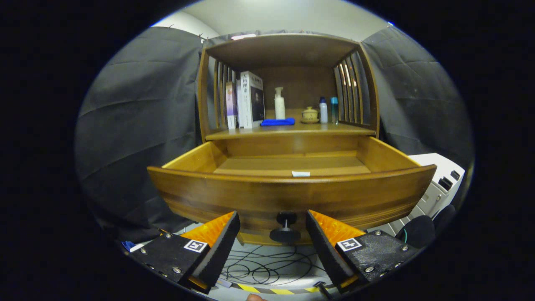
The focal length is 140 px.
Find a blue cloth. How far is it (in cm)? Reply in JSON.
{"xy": [289, 121], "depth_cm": 53.3}
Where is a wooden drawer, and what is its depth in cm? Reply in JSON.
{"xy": [261, 159], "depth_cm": 47.2}
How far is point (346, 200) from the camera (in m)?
0.14
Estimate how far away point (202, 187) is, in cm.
16.8
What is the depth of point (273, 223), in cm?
17.0
